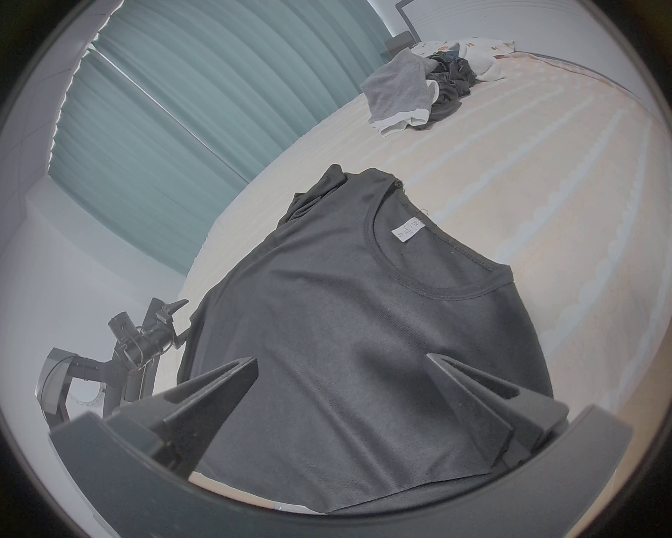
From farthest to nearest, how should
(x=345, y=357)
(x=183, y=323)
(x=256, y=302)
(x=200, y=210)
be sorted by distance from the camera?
(x=200, y=210), (x=183, y=323), (x=256, y=302), (x=345, y=357)

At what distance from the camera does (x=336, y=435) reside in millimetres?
120

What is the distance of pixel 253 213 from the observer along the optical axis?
1.980 ft

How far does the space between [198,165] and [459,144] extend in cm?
185.4

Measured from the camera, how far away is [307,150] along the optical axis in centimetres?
66.2

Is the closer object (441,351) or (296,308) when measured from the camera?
(441,351)

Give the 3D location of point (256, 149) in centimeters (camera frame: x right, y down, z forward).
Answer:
(-65.5, -99.1, 126.5)

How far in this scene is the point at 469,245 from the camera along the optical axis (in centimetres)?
14.2

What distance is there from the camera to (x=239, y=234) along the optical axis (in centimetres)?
57.4

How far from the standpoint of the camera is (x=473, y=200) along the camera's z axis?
157 mm

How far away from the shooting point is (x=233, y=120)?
1049 millimetres

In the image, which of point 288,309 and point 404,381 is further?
point 288,309

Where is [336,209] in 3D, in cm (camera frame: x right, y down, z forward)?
(0.2, -9.2, 27.6)

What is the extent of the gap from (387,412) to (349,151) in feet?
1.595

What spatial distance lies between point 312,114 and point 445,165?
147.4 cm

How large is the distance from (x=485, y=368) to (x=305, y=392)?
0.157 metres

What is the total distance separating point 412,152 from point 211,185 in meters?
1.787

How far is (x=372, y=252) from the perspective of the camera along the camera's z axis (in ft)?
0.649

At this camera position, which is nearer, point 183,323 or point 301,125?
point 183,323

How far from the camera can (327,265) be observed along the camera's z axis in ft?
0.750

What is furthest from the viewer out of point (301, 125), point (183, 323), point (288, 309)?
point (301, 125)

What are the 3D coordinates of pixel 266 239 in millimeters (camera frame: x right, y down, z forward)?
(-142, -61, 358)

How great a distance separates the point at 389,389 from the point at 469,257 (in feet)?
0.419
